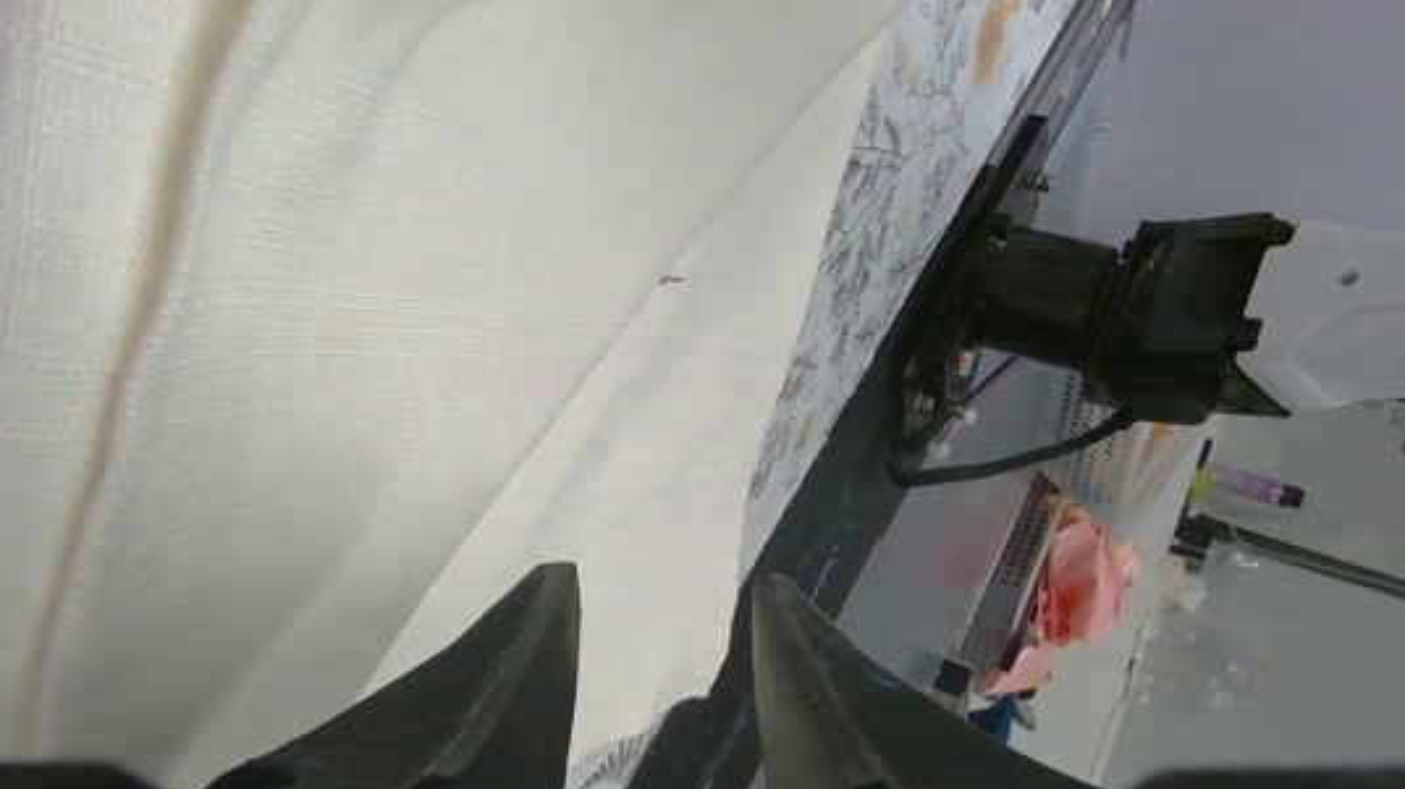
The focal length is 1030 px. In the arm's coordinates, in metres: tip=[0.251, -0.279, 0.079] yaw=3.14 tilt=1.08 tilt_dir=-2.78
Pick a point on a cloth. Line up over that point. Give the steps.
Cloth: pixel (321, 161)
Spot straight below the gripper: (360, 484)
Offset right in the image ≈ 0.003 m
Offset up in the image ≈ 0.053 m
Image right, in the arm's axes = (cos(yaw), sin(yaw)) = (cos(3.14), sin(3.14)) = (-1.000, 0.002)
Image up, in the arm's axes = (-sin(yaw), cos(yaw)) = (-0.002, -1.000)
Move = offset right · image right + offset up · image up = 0.003 · (-1.000, 0.002) + 0.053 · (-0.002, -1.000) = (-0.003, -0.053) m
New position = tip + move = (0.251, -0.279) + (-0.003, -0.053) = (0.248, -0.332) m
Distance to move = √((-0.003)² + (-0.053)²) = 0.053 m
Already lined up (within 0.02 m)? 0.053 ≥ 0.02, so no
